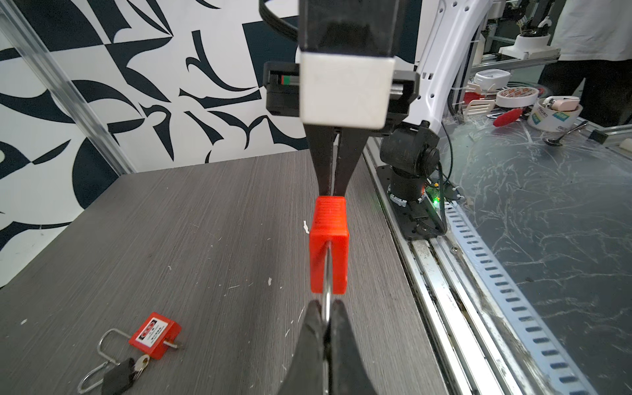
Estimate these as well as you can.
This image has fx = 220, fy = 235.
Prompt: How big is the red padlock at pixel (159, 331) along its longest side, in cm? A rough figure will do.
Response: I'd put the red padlock at pixel (159, 331) at 5cm.

